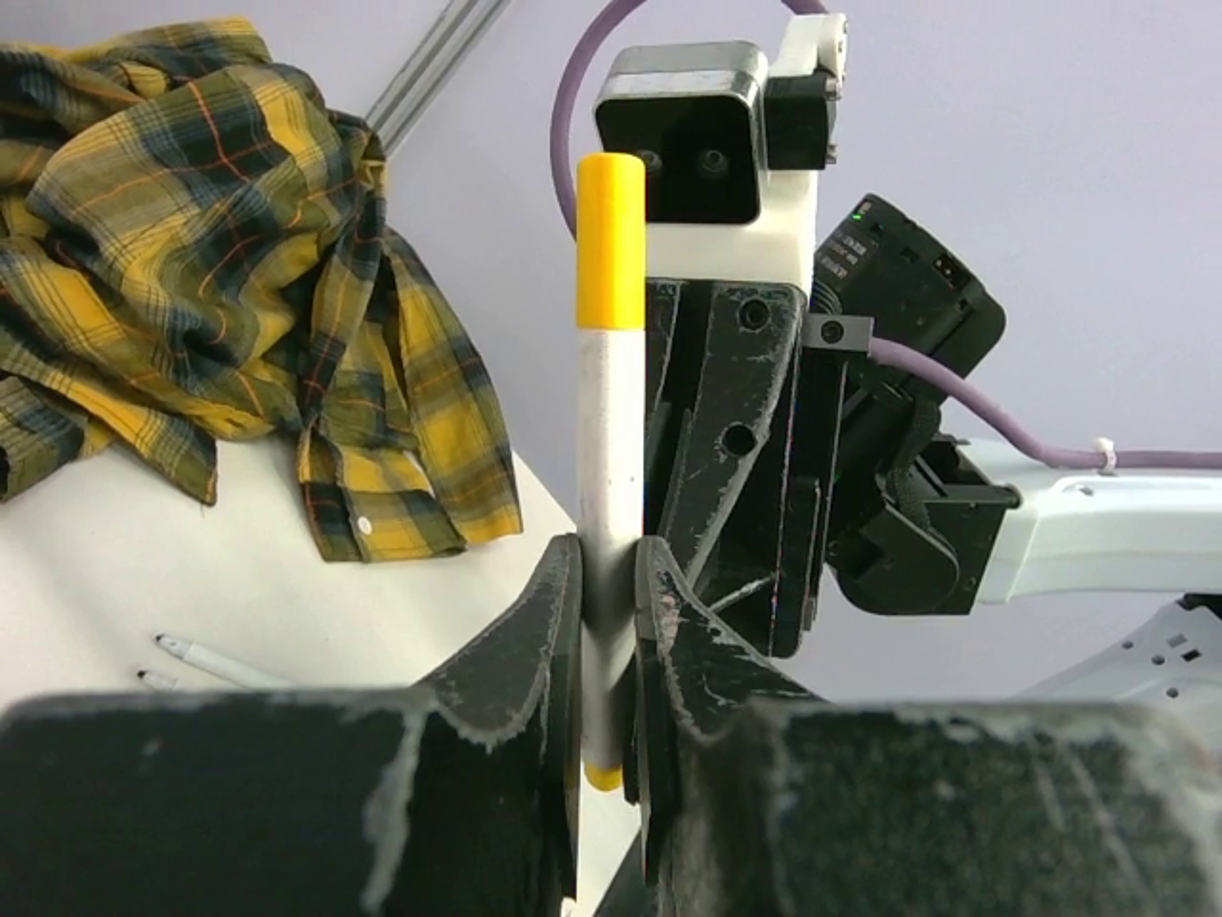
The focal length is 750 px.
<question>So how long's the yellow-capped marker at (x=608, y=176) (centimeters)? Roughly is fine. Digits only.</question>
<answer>12</answer>
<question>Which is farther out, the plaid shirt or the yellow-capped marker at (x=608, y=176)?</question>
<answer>plaid shirt</answer>
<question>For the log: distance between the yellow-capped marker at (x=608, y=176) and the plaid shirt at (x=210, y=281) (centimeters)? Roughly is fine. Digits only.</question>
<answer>38</answer>
